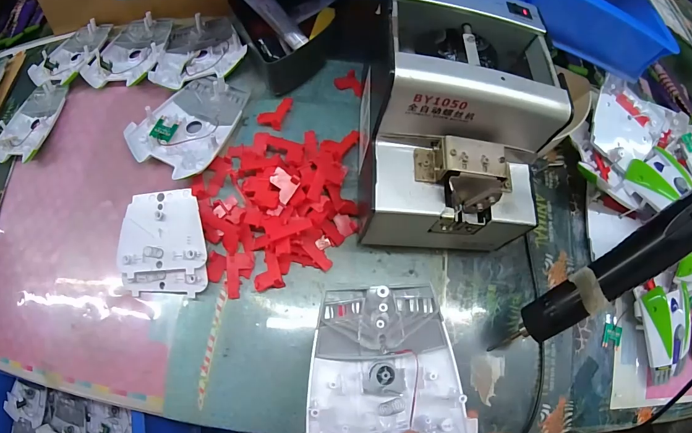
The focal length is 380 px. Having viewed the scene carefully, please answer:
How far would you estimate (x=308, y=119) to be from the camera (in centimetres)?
35.5

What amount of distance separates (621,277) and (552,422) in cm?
16.0

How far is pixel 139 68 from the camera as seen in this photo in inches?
13.80

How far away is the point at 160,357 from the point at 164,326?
0.086 feet

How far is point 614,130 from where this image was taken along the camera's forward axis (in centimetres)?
32.5

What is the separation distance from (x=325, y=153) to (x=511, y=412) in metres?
0.282

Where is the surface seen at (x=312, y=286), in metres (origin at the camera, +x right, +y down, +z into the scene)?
(-0.027, 0.056, 0.304)

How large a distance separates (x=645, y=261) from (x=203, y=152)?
0.371m

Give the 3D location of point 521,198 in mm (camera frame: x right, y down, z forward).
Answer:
(128, -17, 260)

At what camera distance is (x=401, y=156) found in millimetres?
261

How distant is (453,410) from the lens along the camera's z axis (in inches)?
7.87

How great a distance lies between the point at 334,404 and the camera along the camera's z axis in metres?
0.206

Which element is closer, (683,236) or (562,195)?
(683,236)

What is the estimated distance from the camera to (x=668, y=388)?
0.288m

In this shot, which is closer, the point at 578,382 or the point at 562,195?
the point at 578,382

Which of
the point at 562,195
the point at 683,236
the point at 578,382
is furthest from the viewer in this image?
the point at 562,195

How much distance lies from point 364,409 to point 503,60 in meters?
0.284

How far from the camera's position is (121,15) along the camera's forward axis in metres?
0.382

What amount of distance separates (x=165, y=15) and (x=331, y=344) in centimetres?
43.3

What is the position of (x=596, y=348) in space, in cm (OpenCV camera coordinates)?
(25.2, 12.4, 30.6)

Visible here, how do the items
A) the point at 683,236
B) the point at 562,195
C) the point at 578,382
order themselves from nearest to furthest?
the point at 683,236 < the point at 578,382 < the point at 562,195

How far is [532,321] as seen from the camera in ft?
0.867
